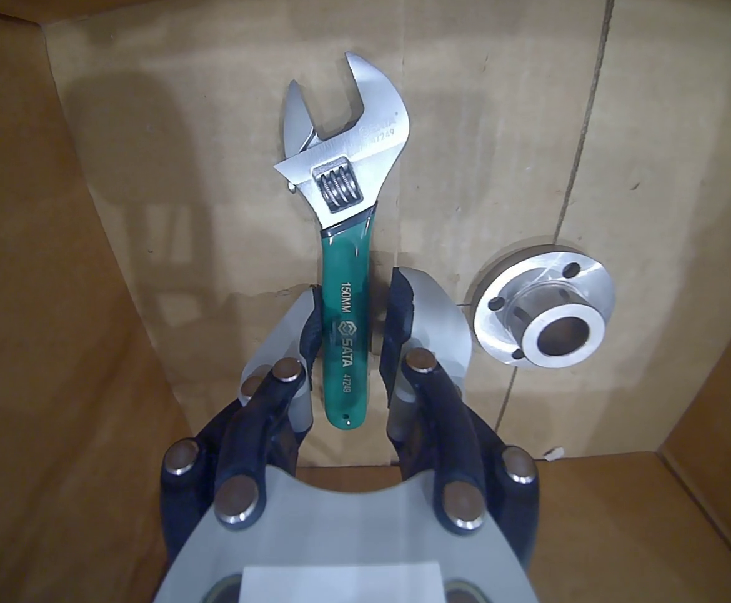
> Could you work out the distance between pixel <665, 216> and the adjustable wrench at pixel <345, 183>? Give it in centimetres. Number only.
12.0
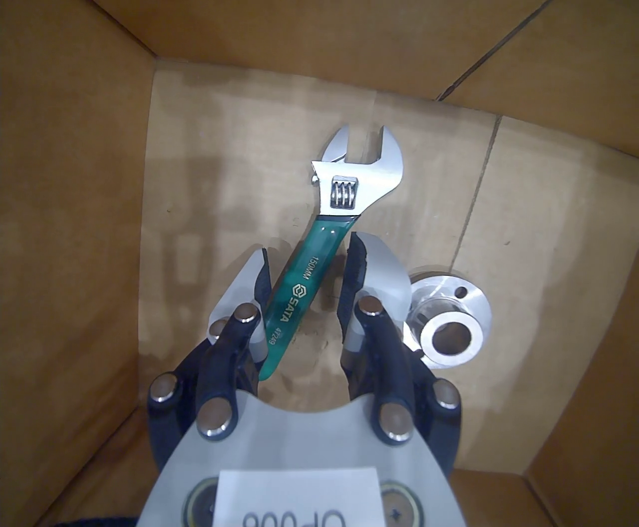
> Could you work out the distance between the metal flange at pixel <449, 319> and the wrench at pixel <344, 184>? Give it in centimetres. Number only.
8.1
